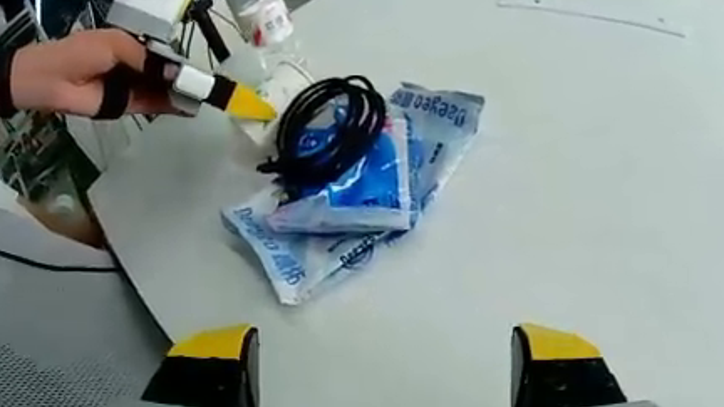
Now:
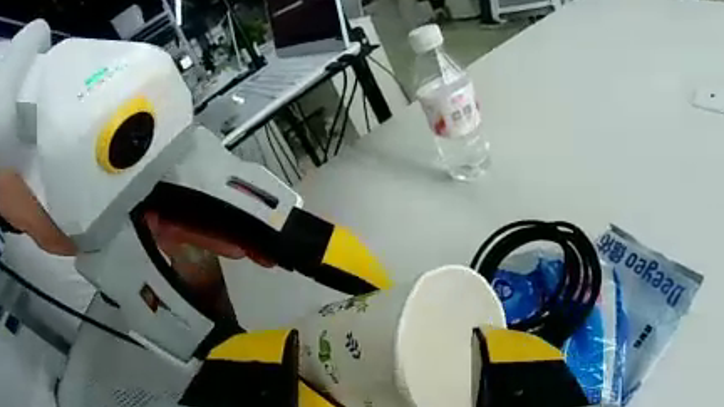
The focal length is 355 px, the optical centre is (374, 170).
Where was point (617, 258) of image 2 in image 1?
[407, 104]
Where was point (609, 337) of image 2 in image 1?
[401, 157]
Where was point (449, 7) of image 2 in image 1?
out of view
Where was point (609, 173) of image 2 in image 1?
[408, 57]
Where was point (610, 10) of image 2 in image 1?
out of view
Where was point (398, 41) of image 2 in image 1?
hidden
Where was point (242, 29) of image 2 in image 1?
[99, 9]
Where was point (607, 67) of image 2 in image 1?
out of view
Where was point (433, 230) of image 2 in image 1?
hidden
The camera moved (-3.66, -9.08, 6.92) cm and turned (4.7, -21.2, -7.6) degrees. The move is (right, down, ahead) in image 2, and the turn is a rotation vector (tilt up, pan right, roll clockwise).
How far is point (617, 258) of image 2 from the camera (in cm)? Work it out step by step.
Match in image 1: (407, 104)
Lens distortion: too large to triangulate
Estimated depth ~ 21.9 cm
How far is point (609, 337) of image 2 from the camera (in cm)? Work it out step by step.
Match in image 1: (401, 157)
Lens distortion: too large to triangulate
Estimated depth ~ 17.5 cm
